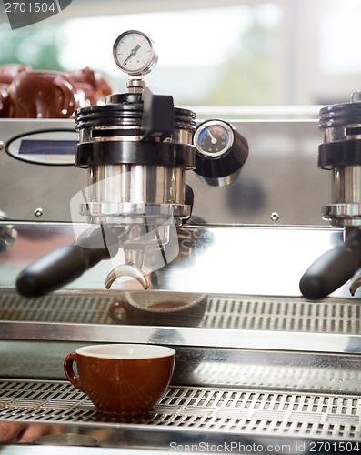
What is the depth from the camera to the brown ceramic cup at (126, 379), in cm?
107.2
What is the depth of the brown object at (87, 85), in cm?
141.0
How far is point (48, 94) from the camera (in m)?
1.276
